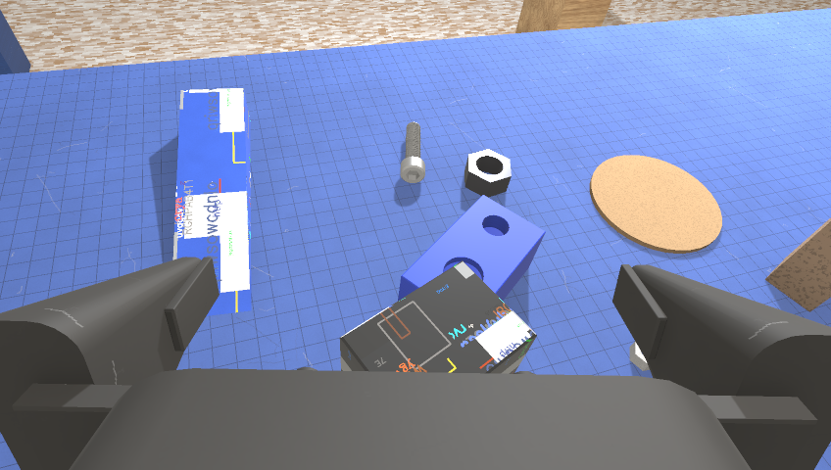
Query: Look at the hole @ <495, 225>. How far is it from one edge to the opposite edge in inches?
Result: 0.7
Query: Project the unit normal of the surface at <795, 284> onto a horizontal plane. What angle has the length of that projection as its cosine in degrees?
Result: 0
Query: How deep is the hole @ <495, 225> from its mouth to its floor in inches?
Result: 0.5
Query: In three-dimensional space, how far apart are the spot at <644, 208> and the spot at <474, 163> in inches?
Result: 5.3
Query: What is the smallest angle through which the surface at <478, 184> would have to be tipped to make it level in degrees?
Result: 90
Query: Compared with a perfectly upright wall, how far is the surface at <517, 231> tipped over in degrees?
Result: 90
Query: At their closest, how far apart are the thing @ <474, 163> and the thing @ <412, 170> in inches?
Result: 1.2
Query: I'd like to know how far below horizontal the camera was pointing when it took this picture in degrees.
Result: 50
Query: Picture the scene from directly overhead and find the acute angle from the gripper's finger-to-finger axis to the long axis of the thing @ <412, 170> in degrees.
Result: 90
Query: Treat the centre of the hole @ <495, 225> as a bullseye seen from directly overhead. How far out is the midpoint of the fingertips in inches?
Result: 5.4
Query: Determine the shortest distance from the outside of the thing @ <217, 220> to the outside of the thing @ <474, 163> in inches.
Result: 6.2
